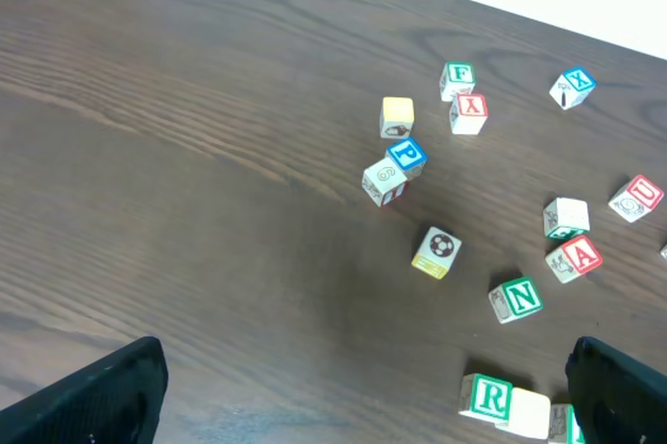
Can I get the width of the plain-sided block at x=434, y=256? 2.9 centimetres.
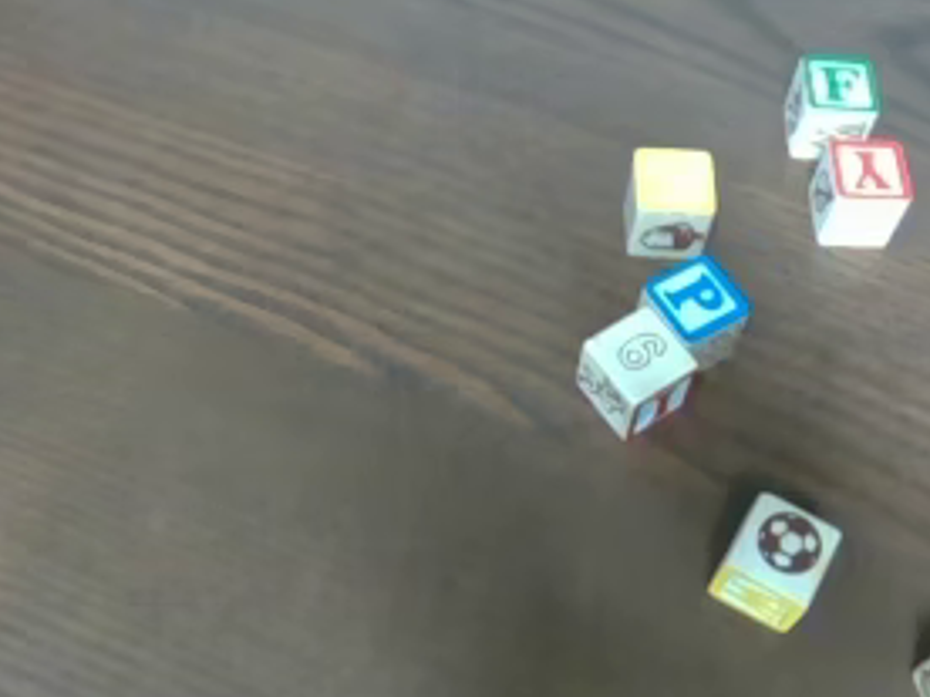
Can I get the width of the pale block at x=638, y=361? 3.9 centimetres.
